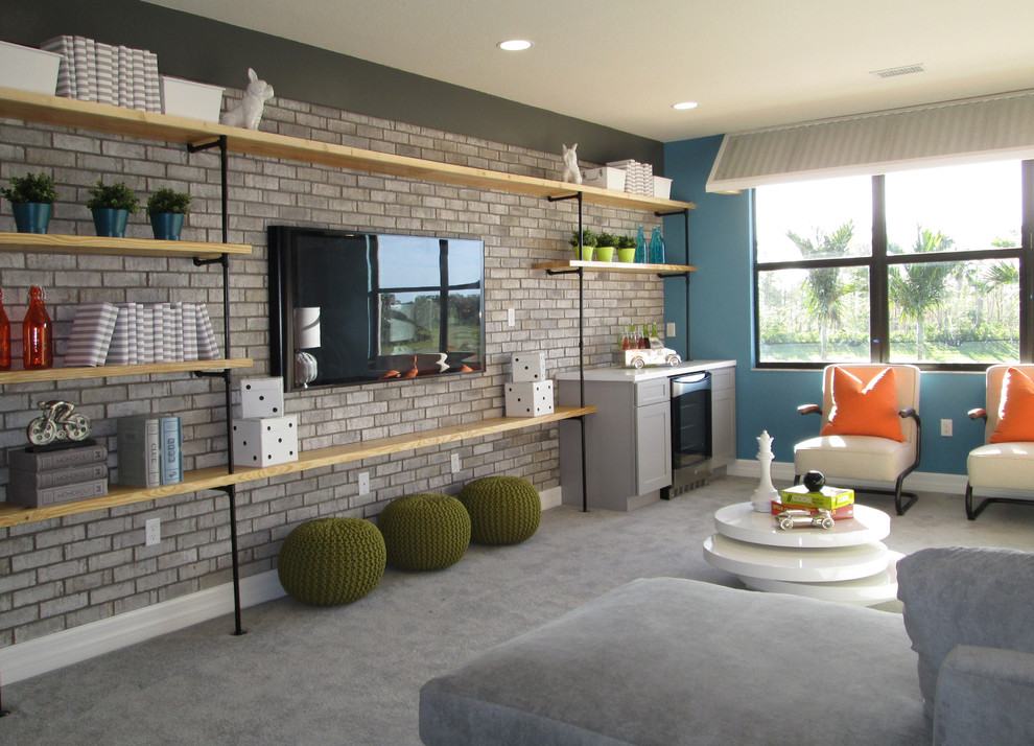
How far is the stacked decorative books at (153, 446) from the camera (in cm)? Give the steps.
Edge pixels: (149, 414), (149, 488)
True span ≈ 27.5 cm
Span in pixels = 488 − 414 = 74 px
Focal length ≈ 850 px
Distance from the camera = focal length × true span / span in pixels = 850 × 27.5 / 74 = 315.9 cm
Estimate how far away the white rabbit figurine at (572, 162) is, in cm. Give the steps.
Edge pixels: (575, 143), (575, 184)
True span ≈ 25.5 cm
Span in pixels = 184 − 143 = 41 px
Distance from the camera = focal length × true span / span in pixels = 850 × 25.5 / 41 = 528.7 cm
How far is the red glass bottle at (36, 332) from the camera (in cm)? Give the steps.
Edge pixels: (38, 285), (38, 369)
True span ≈ 28.5 cm
Span in pixels = 369 − 285 = 84 px
Distance from the camera = focal length × true span / span in pixels = 850 × 28.5 / 84 = 288.4 cm
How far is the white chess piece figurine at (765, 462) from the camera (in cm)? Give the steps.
Edge pixels: (766, 430), (758, 511)
True span ≈ 37.9 cm
Span in pixels = √((766 − 758)² + (511 − 430)²) = 81 px
Distance from the camera = focal length × true span / span in pixels = 850 × 37.9 / 81 = 397.7 cm
